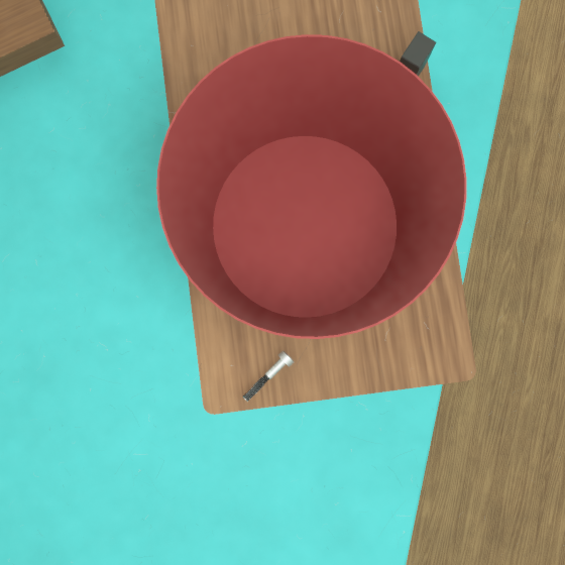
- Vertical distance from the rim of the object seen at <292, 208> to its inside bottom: 0.168 metres
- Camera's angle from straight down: 6 deg
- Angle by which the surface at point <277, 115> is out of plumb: 8 deg
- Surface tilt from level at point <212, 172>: 82 deg
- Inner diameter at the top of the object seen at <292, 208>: 0.216 metres
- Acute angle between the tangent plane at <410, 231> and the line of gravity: 8 deg
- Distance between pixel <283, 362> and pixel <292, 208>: 0.144 metres
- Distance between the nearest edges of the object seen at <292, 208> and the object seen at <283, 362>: 0.030 metres
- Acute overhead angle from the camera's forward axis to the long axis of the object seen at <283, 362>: 46 deg
